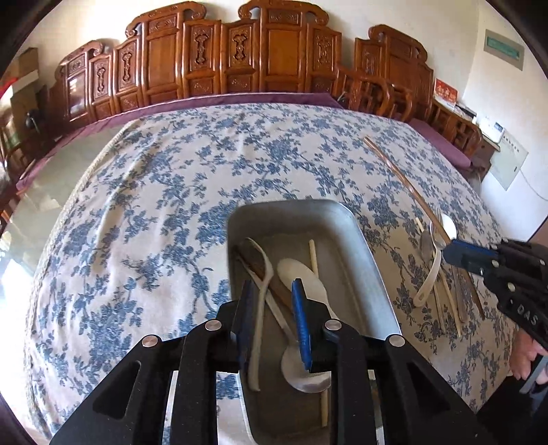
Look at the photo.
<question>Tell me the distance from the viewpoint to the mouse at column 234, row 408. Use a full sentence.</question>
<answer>The camera can't see the mouse from here.</answer>
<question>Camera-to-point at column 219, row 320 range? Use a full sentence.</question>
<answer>The scene depth at the point at column 219, row 320 is 8.4 centimetres.</answer>
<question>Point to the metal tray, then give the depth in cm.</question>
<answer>column 363, row 246, 18.2 centimetres</answer>
